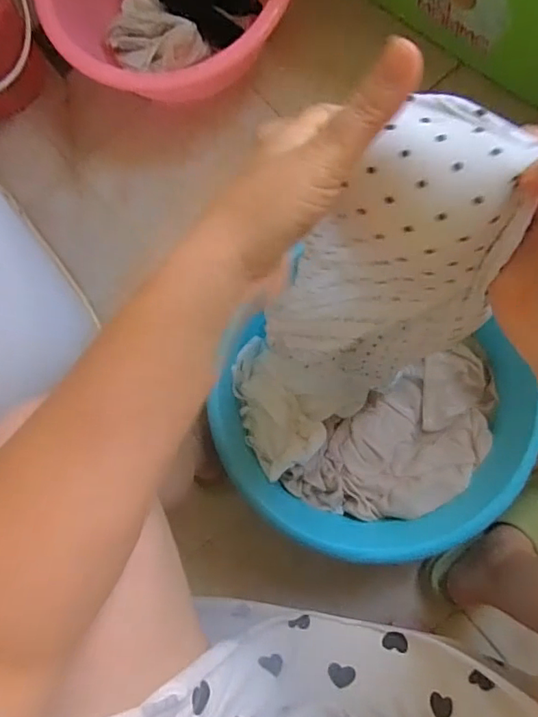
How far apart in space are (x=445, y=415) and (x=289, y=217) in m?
0.539

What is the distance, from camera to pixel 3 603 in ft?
0.689

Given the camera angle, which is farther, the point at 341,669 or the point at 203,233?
the point at 341,669

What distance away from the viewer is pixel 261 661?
414 mm

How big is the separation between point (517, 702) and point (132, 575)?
27.4cm

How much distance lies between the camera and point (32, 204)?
2.890 ft

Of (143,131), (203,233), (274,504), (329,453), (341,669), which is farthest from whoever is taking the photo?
(143,131)

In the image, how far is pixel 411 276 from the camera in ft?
0.954

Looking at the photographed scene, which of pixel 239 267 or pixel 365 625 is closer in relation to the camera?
pixel 239 267

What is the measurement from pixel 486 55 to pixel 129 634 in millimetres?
880

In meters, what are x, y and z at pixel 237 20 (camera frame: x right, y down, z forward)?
(-0.048, -0.548, 0.865)

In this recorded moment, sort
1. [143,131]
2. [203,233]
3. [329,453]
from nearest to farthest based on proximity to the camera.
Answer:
[203,233], [329,453], [143,131]

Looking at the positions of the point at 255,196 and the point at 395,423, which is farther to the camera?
the point at 395,423

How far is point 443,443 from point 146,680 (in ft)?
1.617

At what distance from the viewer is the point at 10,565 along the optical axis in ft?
0.695

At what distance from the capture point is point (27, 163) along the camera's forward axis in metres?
0.897

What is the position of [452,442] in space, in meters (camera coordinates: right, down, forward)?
(0.251, 0.116, 0.678)

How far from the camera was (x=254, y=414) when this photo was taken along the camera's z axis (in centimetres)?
66.8

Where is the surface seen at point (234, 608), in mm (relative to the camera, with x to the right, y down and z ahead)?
(-37, 282, 563)

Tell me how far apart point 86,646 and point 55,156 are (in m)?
0.828

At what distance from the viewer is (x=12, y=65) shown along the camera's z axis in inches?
32.02

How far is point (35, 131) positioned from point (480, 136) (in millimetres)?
877

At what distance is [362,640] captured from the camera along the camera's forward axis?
46.9 cm
